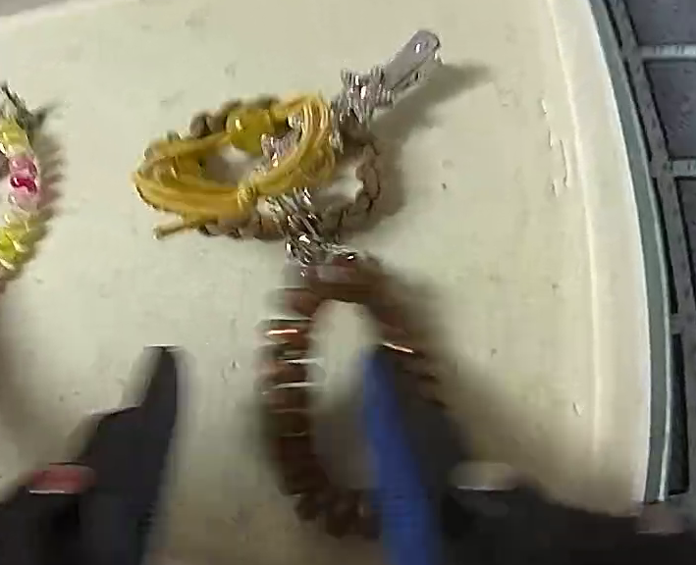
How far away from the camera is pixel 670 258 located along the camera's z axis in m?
0.14

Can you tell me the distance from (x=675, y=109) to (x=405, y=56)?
8.2 centimetres

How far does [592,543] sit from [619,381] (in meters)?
0.05

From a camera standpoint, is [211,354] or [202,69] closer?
[211,354]

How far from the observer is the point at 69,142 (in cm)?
18.6

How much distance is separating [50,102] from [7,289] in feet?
0.25

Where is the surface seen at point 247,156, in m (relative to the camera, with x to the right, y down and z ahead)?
(-0.028, -0.035, 0.166)

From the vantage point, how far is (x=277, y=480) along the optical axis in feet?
0.44

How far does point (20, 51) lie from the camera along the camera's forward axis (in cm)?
21.6

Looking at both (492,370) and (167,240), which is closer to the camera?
(492,370)

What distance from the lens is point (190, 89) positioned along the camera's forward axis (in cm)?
18.5

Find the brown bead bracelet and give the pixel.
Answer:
(335, 388)

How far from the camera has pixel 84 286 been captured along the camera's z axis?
16.2 centimetres

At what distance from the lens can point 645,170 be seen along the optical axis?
0.11 metres

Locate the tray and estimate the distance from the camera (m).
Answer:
(590, 16), 0.134 m

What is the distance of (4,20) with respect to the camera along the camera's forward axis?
229mm

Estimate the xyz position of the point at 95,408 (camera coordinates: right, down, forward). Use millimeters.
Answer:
(-65, 35, 147)

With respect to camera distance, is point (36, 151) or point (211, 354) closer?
point (211, 354)

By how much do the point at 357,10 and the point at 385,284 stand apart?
0.10 meters
